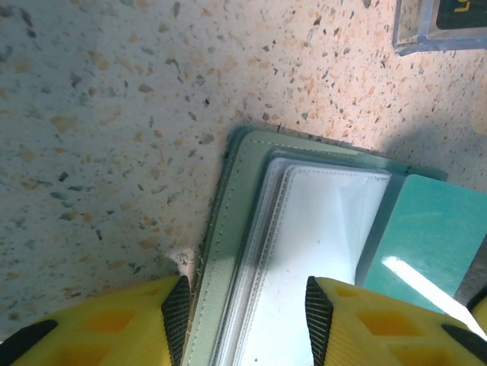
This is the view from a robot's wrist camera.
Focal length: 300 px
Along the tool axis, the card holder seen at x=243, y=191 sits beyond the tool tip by 12 mm.
